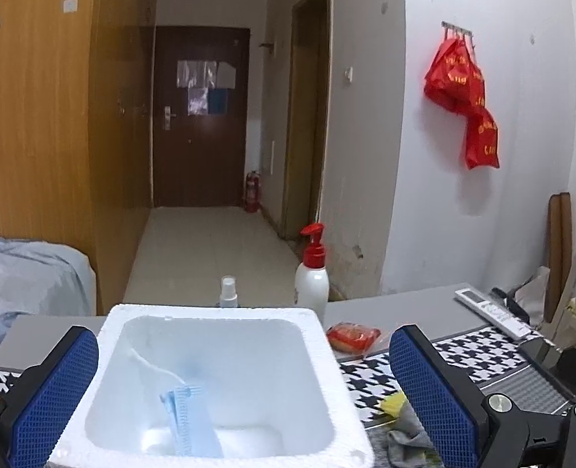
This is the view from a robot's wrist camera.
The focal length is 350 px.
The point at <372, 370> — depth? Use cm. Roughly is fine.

About 47 cm

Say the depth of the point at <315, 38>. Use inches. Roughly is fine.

About 100 in

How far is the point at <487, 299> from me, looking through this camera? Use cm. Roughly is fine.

About 66 cm

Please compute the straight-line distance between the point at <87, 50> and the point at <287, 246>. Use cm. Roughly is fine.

About 224 cm

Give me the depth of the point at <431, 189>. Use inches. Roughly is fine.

About 60 in

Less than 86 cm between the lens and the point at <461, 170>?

No

